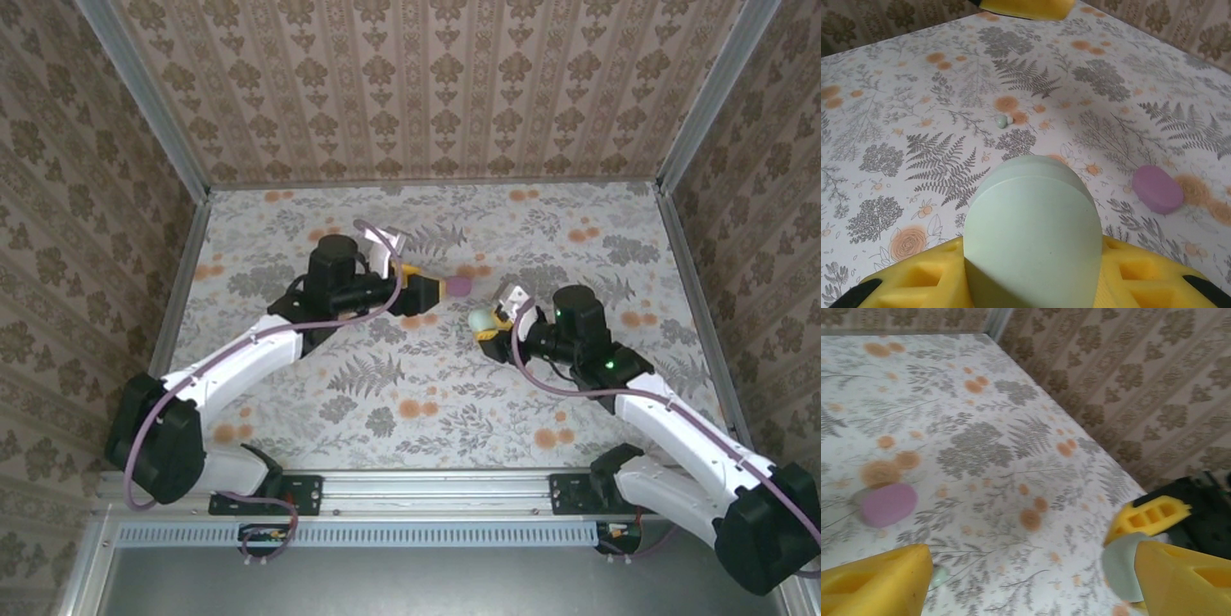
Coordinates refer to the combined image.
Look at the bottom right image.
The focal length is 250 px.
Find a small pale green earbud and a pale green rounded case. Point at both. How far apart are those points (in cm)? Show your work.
Small pale green earbud: at (939, 575), depth ≈ 27.3 cm
Pale green rounded case: at (1121, 568), depth ≈ 15.4 cm
Offset in the image plane ≈ 16.6 cm
Depth offset = 27.3 - 15.4 = 11.9 cm
Total distance = sqrt(offset in the image plane^2 + depth offset^2) = sqrt(16.6^2 + 11.9^2) = 20.4 cm
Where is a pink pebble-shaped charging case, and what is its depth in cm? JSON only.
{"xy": [888, 504], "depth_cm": 27.8}
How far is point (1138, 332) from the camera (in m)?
0.56
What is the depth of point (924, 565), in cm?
8.8
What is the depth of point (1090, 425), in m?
0.71
